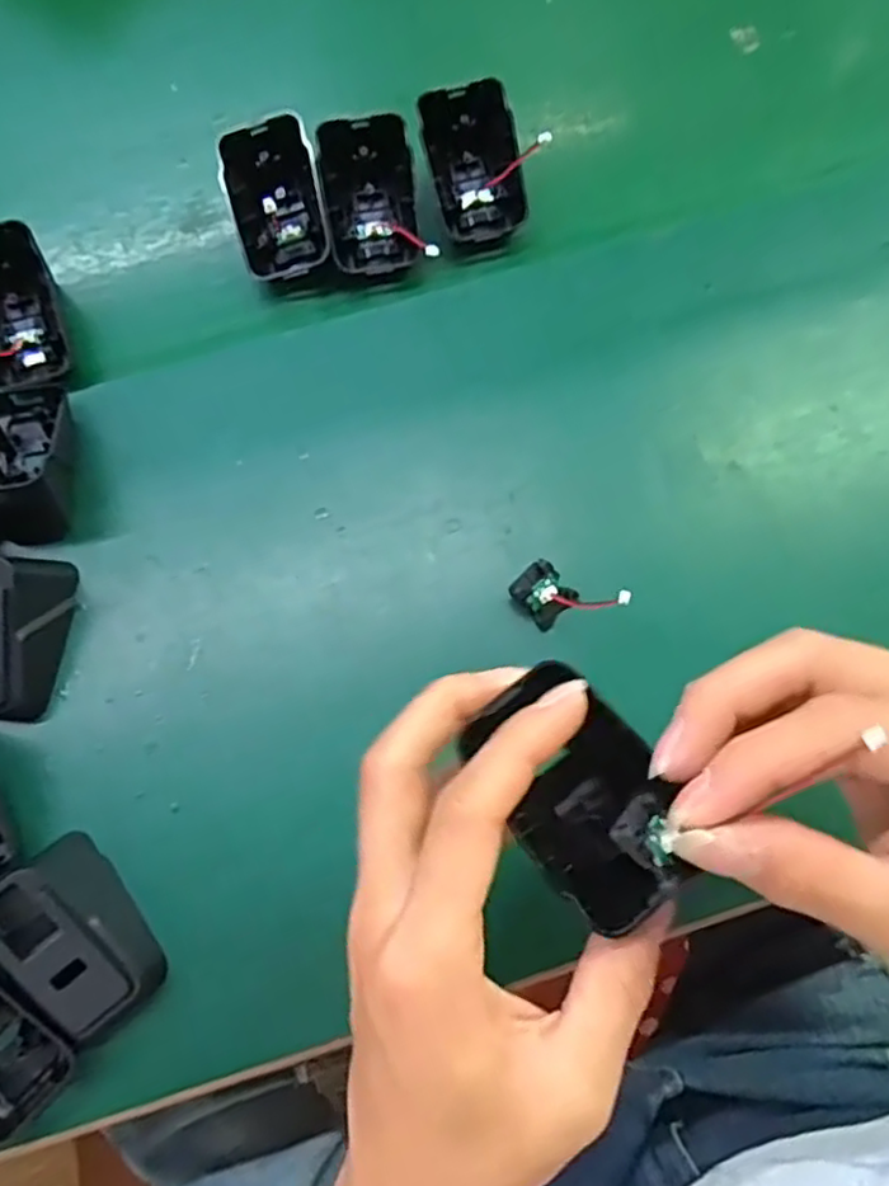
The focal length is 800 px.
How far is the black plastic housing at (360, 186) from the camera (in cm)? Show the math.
Edge pixels: (359, 118), (380, 278)
True span ≈ 7.7 cm
Span in pixels = √((380 − 359)² + (278 − 118)²) = 161 px
Distance = focal length × true span / span in pixels = 800 × 7.7 / 161 = 38.3 cm
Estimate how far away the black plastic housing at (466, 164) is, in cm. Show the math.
Edge pixels: (458, 86), (496, 248)
True span ≈ 8.0 cm
Span in pixels = √((496 − 458)² + (248 − 86)²) = 166 px
Distance = focal length × true span / span in pixels = 800 × 8.0 / 166 = 38.6 cm
